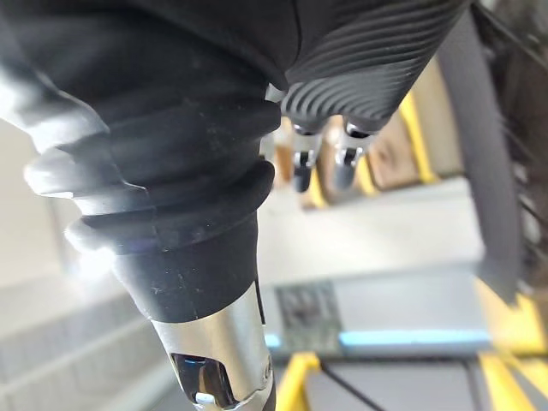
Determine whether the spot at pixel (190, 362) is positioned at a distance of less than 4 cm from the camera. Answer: no
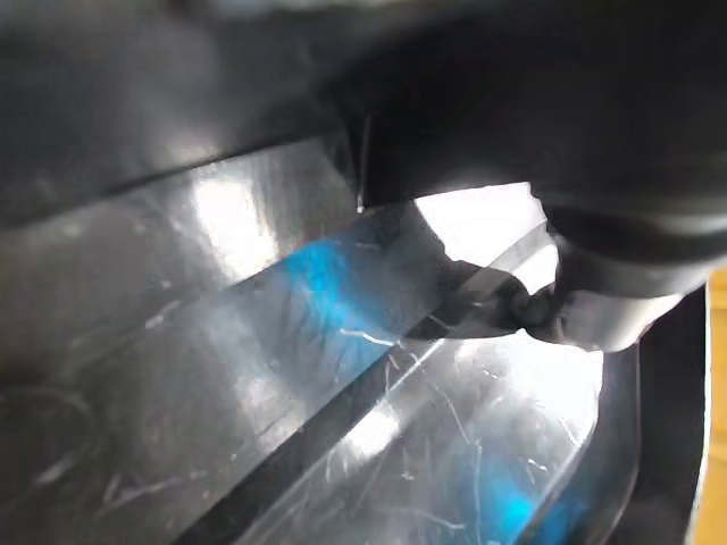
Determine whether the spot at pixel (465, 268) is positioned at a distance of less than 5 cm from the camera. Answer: no
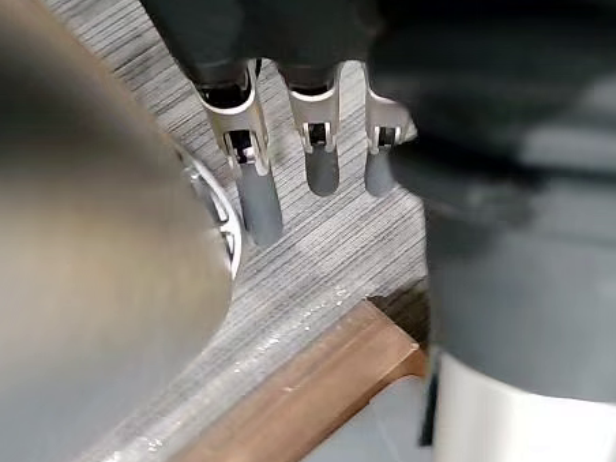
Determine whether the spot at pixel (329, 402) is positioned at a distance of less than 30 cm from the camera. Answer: no
